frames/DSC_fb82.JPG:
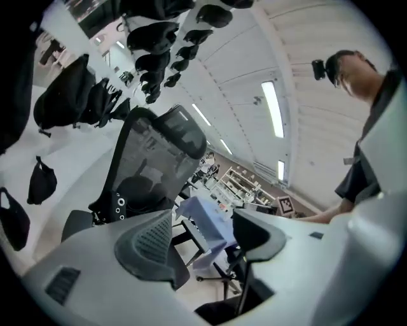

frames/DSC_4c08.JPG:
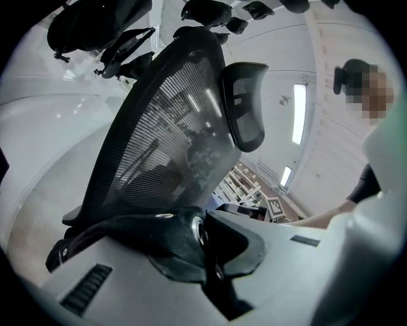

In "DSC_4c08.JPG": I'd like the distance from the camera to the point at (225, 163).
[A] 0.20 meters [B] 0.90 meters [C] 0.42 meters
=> C
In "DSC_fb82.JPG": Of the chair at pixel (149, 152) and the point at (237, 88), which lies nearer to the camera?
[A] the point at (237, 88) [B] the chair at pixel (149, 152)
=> B
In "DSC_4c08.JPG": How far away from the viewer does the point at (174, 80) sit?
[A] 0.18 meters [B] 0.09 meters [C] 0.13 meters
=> C
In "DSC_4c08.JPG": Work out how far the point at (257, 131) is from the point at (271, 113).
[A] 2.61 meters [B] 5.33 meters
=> A
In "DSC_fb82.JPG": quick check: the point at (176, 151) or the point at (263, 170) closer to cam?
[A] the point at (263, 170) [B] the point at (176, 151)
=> B
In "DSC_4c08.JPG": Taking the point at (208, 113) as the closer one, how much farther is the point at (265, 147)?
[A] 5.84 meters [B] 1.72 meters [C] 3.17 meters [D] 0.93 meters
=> C
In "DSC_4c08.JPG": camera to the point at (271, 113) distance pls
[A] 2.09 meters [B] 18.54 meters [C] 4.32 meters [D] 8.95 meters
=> A
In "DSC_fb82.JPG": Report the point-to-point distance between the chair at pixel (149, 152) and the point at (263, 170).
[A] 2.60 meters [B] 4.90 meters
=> B
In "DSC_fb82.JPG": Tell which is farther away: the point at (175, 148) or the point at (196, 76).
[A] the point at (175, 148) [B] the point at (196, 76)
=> B
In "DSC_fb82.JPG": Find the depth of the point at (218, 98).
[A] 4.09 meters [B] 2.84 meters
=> B
